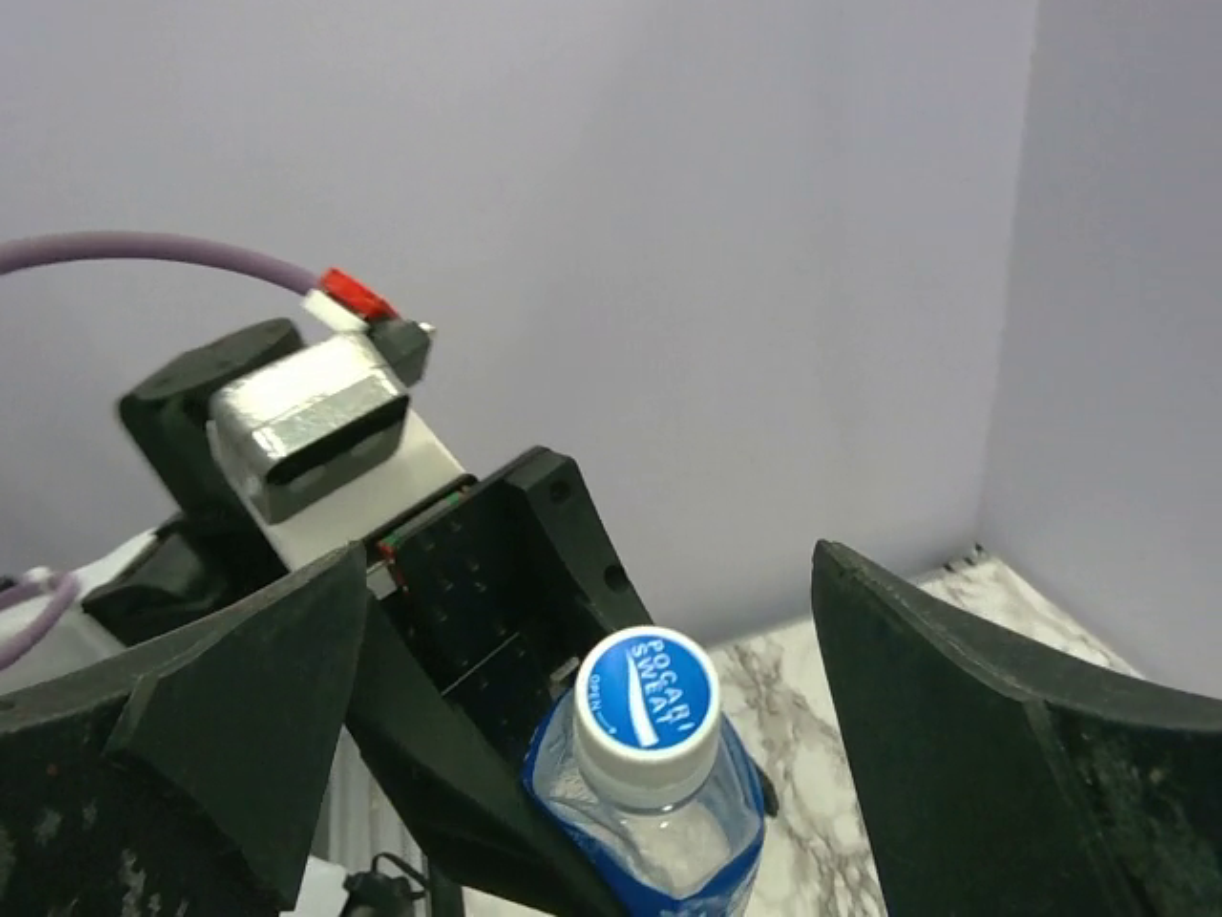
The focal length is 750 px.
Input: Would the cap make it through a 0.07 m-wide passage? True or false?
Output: True.
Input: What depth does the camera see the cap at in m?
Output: Roughly 0.151 m.
